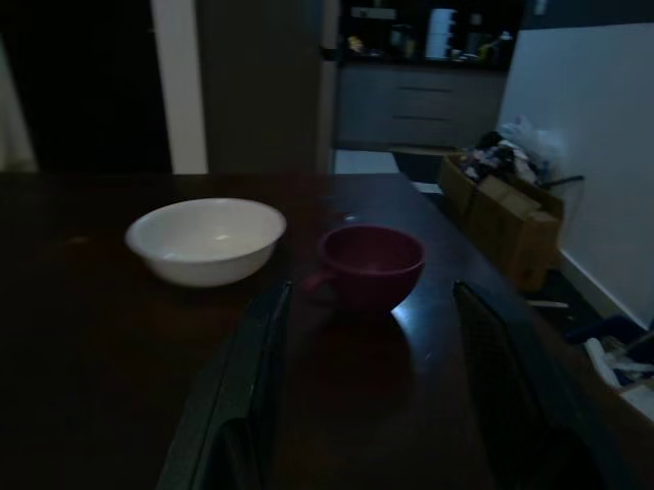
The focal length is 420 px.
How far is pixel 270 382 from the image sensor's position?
0.08 m

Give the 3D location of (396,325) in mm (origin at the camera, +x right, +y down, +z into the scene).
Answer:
(63, 78, 376)

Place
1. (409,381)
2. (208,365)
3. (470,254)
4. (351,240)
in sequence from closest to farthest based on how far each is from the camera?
(208,365) < (409,381) < (351,240) < (470,254)

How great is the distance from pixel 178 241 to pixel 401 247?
247mm

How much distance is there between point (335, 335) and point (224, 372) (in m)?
0.29

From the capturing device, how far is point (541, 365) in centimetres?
7.4

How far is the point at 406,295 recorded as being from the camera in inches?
14.74

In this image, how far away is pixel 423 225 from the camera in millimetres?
598

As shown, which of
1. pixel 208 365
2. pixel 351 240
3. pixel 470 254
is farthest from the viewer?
pixel 470 254

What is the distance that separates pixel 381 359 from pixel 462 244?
26.6cm

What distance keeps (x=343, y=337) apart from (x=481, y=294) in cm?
27.5

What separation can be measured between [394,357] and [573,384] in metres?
0.28

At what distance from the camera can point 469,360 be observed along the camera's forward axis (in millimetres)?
99

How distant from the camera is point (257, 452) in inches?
2.81

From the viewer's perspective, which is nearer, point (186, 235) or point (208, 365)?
point (208, 365)

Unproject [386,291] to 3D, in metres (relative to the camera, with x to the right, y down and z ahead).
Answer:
(0.050, 0.045, 0.353)

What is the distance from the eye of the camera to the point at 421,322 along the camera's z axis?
1.255 feet

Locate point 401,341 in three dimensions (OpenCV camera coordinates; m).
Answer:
(0.063, 0.088, 0.357)

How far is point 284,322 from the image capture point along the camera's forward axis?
9.5 cm

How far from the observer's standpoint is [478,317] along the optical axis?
0.09m

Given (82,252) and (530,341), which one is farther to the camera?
(82,252)

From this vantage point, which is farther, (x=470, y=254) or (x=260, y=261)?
(x=470, y=254)

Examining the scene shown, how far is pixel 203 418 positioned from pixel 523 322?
0.06 m
